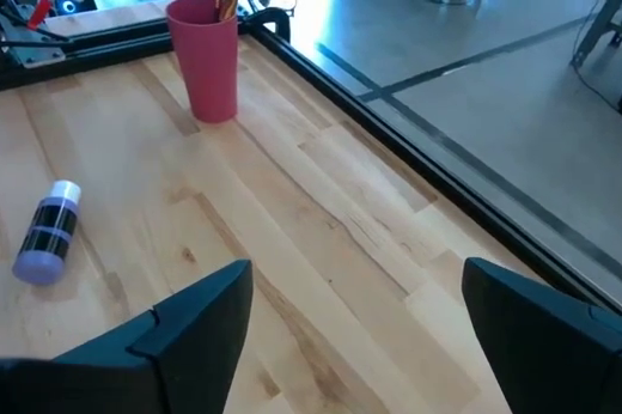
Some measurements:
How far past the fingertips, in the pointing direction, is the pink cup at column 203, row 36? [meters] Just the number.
0.353
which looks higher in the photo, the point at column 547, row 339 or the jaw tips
the jaw tips
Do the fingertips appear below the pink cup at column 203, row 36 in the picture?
yes
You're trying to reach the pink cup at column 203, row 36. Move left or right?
left
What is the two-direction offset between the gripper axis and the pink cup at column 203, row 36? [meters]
left 0.146 / up 0.085
